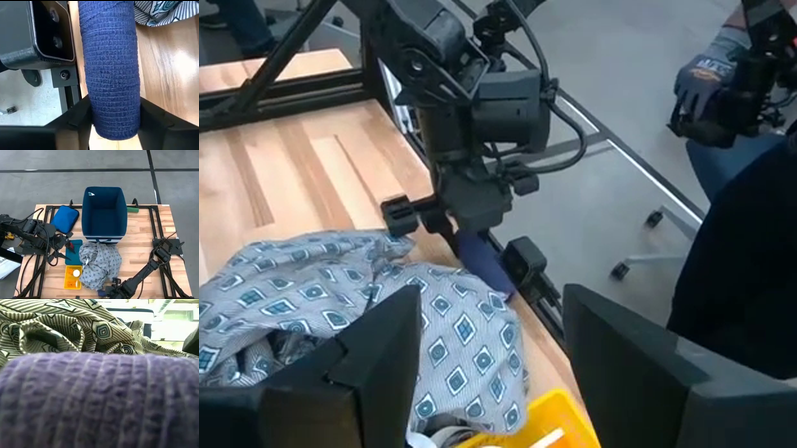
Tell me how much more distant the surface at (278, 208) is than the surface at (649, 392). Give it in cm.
45.8
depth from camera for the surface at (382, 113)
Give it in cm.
70.6
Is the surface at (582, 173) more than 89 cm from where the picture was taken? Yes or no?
Yes
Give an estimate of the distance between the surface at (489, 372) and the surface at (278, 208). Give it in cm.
37.3
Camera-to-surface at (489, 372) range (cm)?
33.0
